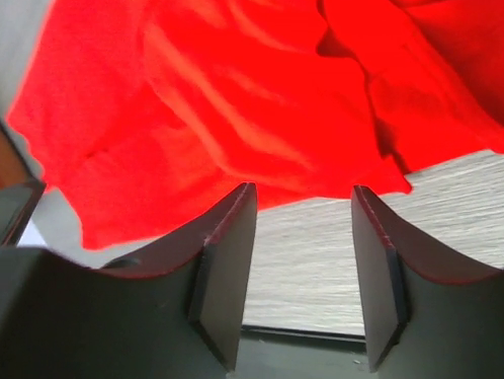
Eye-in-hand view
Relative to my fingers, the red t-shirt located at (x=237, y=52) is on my left.
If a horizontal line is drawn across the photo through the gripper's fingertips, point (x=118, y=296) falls below it.
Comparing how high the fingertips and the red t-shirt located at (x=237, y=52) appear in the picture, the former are lower.
